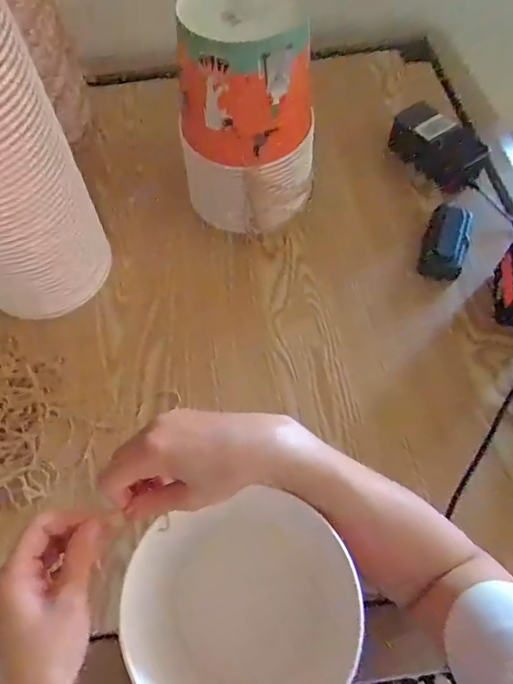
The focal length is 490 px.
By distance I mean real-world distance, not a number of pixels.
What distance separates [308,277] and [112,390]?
279 millimetres

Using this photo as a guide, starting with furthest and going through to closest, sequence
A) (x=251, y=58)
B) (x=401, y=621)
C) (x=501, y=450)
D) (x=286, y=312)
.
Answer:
(x=286, y=312)
(x=501, y=450)
(x=251, y=58)
(x=401, y=621)

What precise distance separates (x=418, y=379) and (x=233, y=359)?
0.211m

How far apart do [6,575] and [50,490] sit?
0.667 feet

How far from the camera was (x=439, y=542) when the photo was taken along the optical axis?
14.97 inches

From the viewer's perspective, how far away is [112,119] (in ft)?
2.545

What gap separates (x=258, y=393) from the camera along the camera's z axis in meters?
0.553

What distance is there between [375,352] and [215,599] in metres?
0.313

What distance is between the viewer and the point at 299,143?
590 mm

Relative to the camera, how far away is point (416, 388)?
0.557m

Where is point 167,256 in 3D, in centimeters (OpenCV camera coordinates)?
(-11.8, -11.3, 64.4)

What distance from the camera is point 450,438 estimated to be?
1.753ft

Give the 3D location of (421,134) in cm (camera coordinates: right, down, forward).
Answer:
(22.7, -28.6, 69.5)

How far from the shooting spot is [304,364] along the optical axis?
1.855 ft

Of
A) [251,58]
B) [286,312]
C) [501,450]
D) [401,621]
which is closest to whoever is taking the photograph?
[401,621]

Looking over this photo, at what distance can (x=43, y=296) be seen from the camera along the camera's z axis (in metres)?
0.587

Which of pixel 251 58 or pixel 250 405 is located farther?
pixel 250 405

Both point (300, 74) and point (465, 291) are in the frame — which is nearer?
point (300, 74)

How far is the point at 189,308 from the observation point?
0.611 m

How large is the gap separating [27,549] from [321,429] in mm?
315

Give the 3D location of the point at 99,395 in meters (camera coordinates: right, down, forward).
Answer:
(-0.177, 0.060, 0.545)

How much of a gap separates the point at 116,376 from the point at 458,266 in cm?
43.3

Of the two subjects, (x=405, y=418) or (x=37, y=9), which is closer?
(x=405, y=418)
